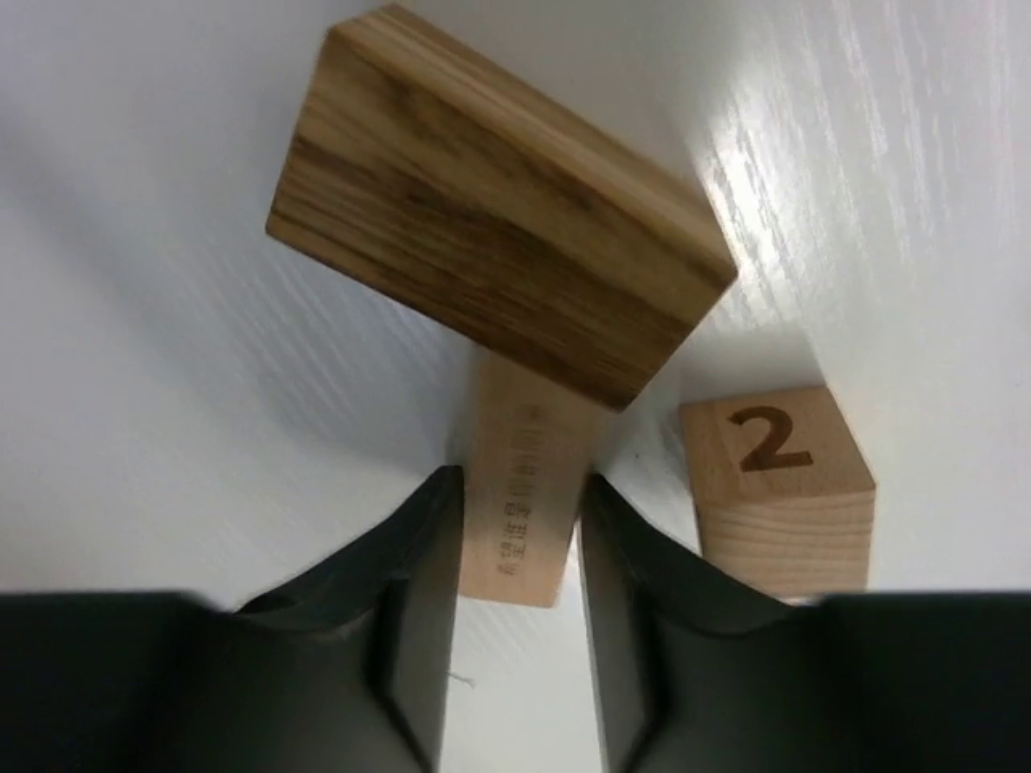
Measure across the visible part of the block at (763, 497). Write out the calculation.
Physical span ≈ 2.9 cm
Opposite edges: (697, 505), (874, 484)
Span in the image = √((874 − 697)² + (505 − 484)²) = 178 px
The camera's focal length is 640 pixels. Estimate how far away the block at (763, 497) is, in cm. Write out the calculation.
Depth = focal length × physical span ÷ span in the image = 640 × 2.9 ÷ 178 = 10.4 cm
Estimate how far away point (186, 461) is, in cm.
15.5
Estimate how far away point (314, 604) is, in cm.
7.1
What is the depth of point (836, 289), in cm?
11.4
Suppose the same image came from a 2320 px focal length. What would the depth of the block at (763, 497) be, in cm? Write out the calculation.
Depth = focal length × physical span ÷ span in the image = 2320 × 2.9 ÷ 178 = 37.8 cm
